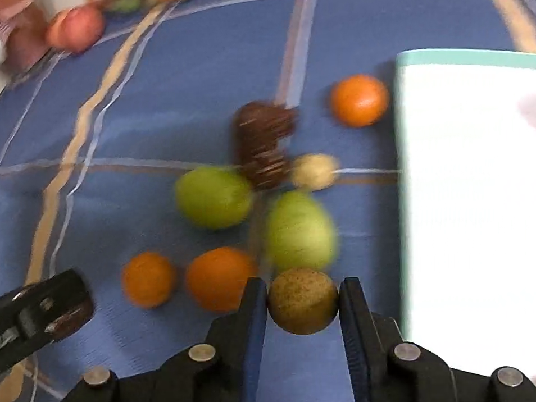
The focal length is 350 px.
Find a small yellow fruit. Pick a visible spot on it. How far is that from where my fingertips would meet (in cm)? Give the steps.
Where the fingertips would meet: at (302, 293), depth ≈ 12.9 cm
Small yellow fruit: at (314, 169), depth ≈ 20.6 cm
Forward = object depth − fingertip depth = 20.6 − 12.9 = 7.7 cm
Right of the fingertips ≈ 0.8 cm
Down from the fingertips ≈ -5.4 cm
Total distance = √(forward² + right² + down²) = √(7.7² + 0.8² + (-5.4)²) = 9.4 cm
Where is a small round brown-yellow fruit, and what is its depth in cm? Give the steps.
Pixel: (301, 293)
Edge pixels: (303, 268), (303, 334)
Size in the image = 334 − 268 = 66 px
Real size ≈ 2.3 cm
Depth = focal length × real size / size in the image = 350 × 2.3 / 66 = 12.2 cm
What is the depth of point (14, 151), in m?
0.35
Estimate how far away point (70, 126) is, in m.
0.32
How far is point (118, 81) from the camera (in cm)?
33.6
